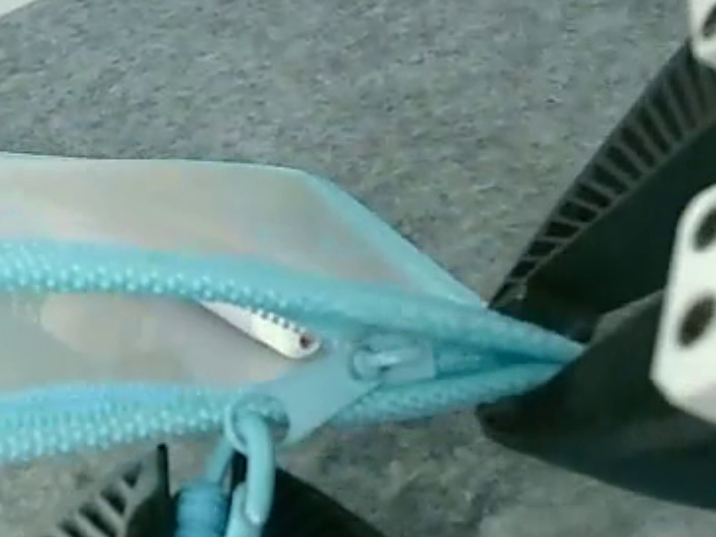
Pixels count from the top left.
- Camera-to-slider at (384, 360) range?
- 125 millimeters.
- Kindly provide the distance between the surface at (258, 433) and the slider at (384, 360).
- 22 millimeters.
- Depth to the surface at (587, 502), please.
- 216 millimeters.
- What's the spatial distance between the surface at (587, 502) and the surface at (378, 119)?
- 157 millimeters.
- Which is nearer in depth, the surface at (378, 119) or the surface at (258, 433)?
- The surface at (258, 433).
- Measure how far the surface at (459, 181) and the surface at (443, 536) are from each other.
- 122 millimeters.
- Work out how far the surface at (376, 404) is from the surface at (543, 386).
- 28 millimeters.
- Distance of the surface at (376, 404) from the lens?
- 126 millimeters.
